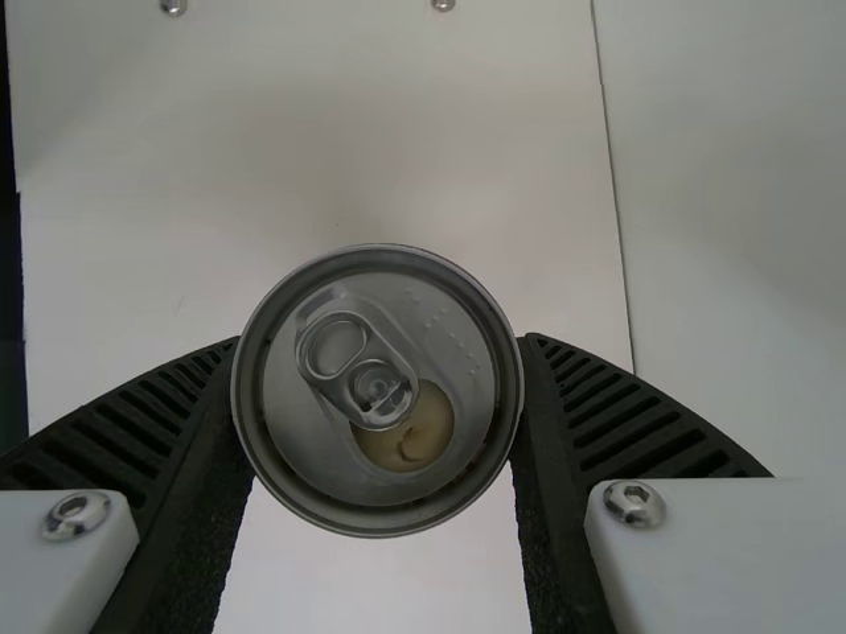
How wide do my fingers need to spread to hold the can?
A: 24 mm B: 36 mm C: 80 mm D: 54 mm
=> D
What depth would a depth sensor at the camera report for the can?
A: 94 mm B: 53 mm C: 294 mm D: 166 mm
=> A
